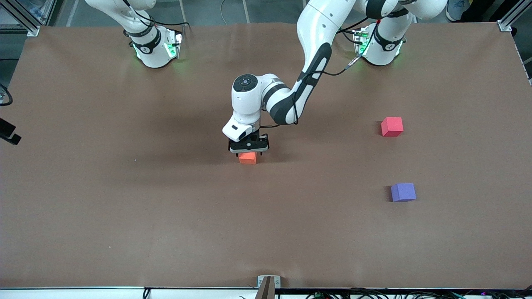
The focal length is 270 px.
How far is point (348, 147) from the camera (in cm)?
113.8
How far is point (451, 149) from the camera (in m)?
1.12
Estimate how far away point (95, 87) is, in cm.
125.9
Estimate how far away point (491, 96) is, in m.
1.22
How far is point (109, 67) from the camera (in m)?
1.30
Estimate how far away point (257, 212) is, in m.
1.05
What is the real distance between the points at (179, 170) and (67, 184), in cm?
44.9
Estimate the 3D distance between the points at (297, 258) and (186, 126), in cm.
70.2
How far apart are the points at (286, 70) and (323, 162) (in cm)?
47.1
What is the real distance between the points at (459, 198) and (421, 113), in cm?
37.7
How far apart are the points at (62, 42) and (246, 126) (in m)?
1.16
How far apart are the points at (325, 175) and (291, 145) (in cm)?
18.4
